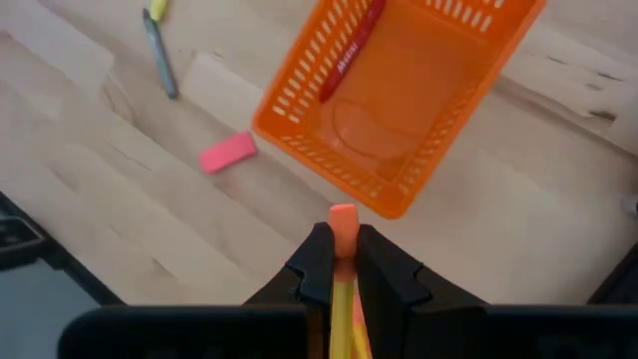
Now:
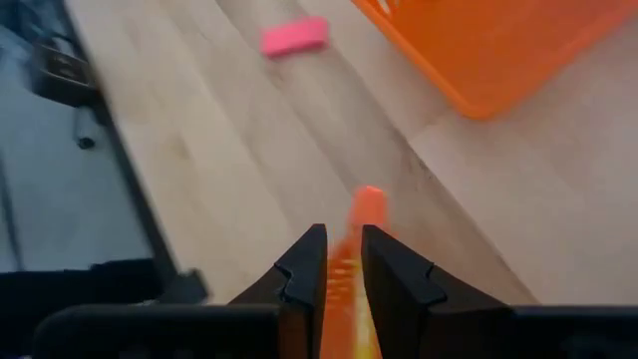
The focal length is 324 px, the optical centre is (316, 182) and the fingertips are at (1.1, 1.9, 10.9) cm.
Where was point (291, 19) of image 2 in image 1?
[221, 138]
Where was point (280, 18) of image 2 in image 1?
[210, 138]
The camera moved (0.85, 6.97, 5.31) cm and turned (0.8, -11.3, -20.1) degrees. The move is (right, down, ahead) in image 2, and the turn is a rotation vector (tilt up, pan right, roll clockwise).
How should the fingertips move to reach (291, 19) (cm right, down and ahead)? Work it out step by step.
Same point in image 1: (221, 138)
Lens distortion: small
Without the rotation = (221, 138) rotated by (-0.8, 11.3, 20.1) degrees = (305, 126)
Shift in y = 126 - 19 = 107 px
Pixels from centre = 126 - 182 = -56 px
Depth = (focal length * move down - pixels from centre * move ahead) / shift = (324 * 6.97 - (-56) * 5.31) / 107 = (2258.28 - (-297.36)) / 107 = 2555.64 / 107 = 23.9 cm
Right of the camera = (x - centre x) * depth / focal length = (291 - 316) * 23.9 / 324 = -1.8 cm
Down from the camera = (y - centre y) * depth / focal length = (19 - 182) * 23.9 / 324 = -12.0 cm
Offset = (right, down, depth) - fingertips = (-1.8, -12.0, 23.9) - (1.1, 1.9, 10.9) = (-2.9, -13.9, 13.0) cm
Between the fingers? no
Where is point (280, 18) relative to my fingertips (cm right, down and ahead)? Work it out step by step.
Same point in image 1: (210, 138)
Lens distortion: small
Without the rotation = (210, 138) rotated by (-0.8, 11.3, 20.1) degrees = (296, 123)
Shift in y = 123 - 18 = 105 px
Pixels from centre = 123 - 182 = -59 px
Depth = (focal length * move down - pixels from centre * move ahead) / shift = (324 * 6.97 - (-59) * 5.31) / 105 = (2258.28 - (-313.29)) / 105 = 2571.57 / 105 = 24.5 cm
Right of the camera = (x - centre x) * depth / focal length = (280 - 316) * 24.5 / 324 = -2.7 cm
Down from the camera = (y - centre y) * depth / focal length = (18 - 182) * 24.5 / 324 = -12.4 cm
Offset = (right, down, depth) - fingertips = (-2.7, -12.4, 24.5) - (1.1, 1.9, 10.9) = (-3.8, -14.3, 13.6) cm
Between the fingers? no
